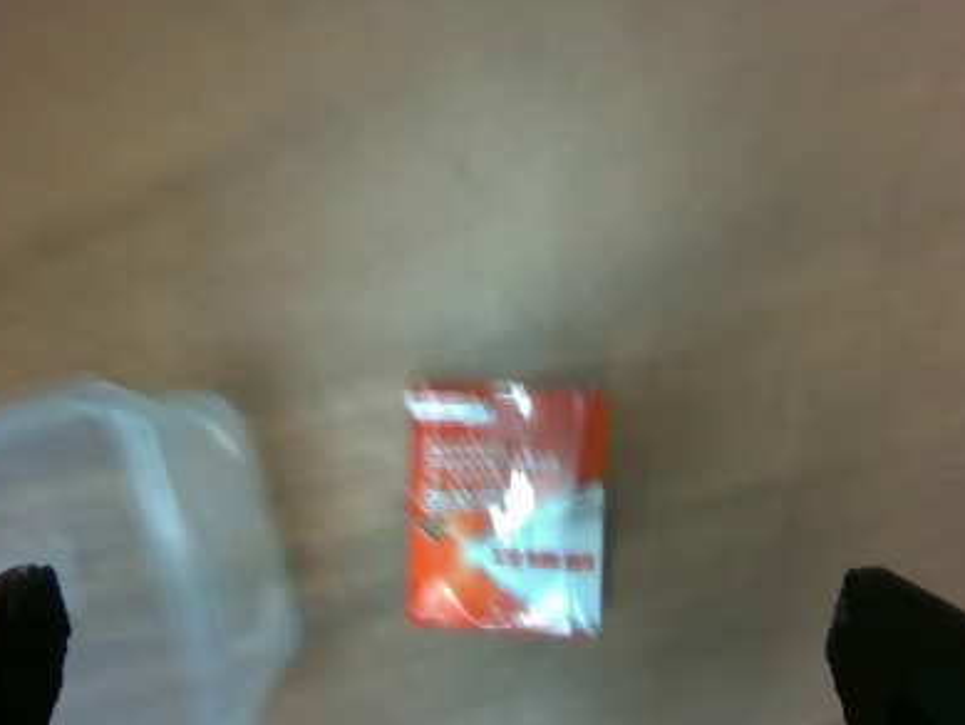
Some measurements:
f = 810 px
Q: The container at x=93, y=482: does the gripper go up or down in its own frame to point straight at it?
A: Down.
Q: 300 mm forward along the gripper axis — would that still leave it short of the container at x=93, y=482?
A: Nope.
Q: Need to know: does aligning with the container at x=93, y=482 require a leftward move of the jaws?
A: Yep.
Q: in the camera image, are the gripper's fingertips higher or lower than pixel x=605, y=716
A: Higher.
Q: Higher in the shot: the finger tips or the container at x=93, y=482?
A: The container at x=93, y=482.
